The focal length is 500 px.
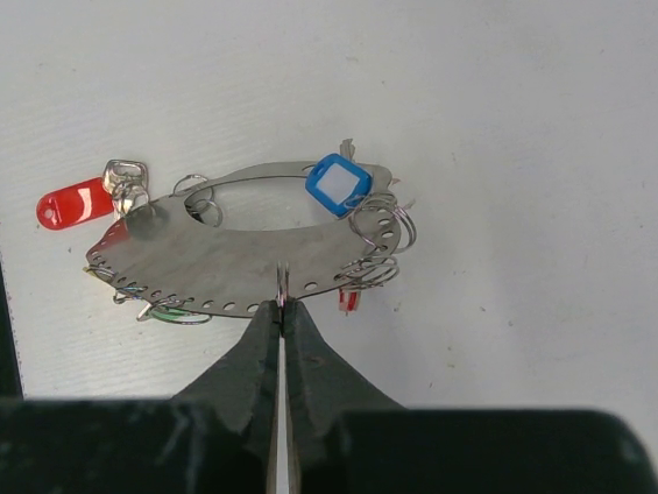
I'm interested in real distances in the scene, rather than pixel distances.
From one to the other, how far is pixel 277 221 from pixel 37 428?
0.836 ft

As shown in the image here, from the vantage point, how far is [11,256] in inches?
10.82

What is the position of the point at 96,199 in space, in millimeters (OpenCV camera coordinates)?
(-135, -27, 280)

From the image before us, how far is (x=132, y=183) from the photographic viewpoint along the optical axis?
0.926 ft

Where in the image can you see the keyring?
[235, 267]

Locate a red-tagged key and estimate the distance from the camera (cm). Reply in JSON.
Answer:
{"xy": [78, 203], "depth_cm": 28.0}

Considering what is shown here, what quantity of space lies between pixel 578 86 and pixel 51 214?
0.315m

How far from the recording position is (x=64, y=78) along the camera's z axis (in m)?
0.292

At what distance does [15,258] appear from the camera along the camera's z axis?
0.275 m

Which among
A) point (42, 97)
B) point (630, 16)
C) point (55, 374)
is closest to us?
point (55, 374)

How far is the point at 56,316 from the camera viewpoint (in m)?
0.271

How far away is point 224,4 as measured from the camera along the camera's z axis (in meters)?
0.303

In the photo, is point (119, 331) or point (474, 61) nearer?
point (119, 331)

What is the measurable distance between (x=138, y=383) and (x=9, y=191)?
0.449ft

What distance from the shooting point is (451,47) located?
304 millimetres

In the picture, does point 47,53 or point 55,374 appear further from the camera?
point 47,53

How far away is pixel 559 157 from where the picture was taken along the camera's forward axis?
29.7 cm

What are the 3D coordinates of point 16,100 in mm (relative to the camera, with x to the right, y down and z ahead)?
(-189, -89, 289)

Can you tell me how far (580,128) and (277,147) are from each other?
0.174m

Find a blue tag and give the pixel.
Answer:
(338, 184)
